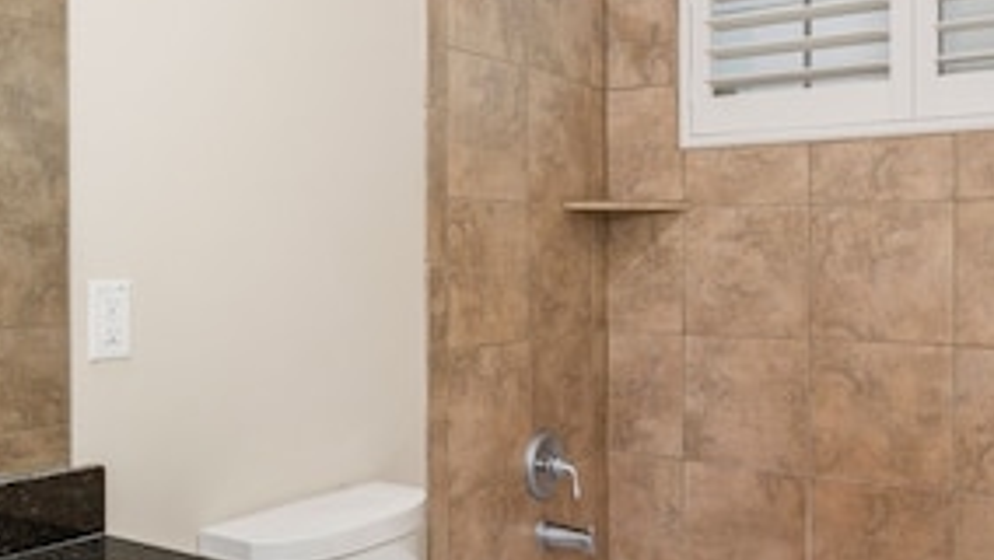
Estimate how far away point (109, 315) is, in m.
1.576
